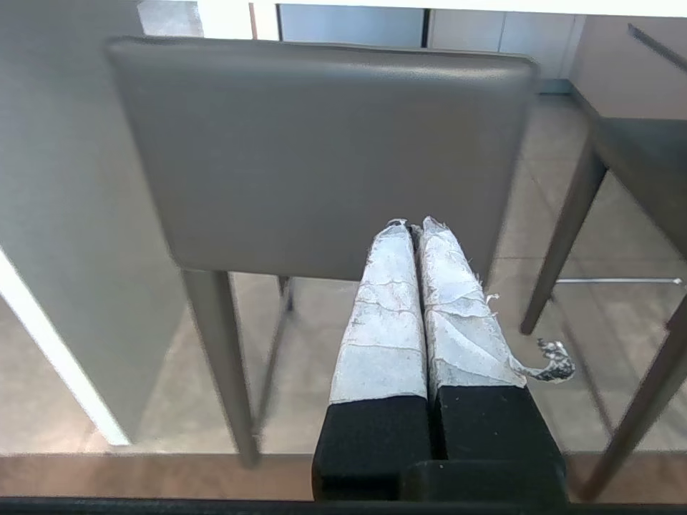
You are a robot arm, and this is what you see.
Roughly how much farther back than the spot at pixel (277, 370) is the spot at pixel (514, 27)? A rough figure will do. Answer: That's about 0.92 m.
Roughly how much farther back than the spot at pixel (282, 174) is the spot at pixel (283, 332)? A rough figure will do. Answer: That's about 0.70 m.
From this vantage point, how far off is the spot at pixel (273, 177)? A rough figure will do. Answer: Somewhere near 0.45 m.
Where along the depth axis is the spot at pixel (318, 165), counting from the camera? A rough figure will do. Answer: Around 0.43 m.
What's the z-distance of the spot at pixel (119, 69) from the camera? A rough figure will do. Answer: It's 0.40 m away.
